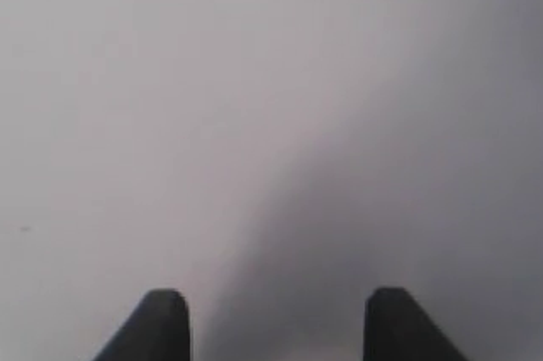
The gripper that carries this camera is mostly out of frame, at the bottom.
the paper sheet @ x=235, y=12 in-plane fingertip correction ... Left 0.01 meters, then up 0.04 meters.
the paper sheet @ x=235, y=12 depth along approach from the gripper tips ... 0.03 meters.
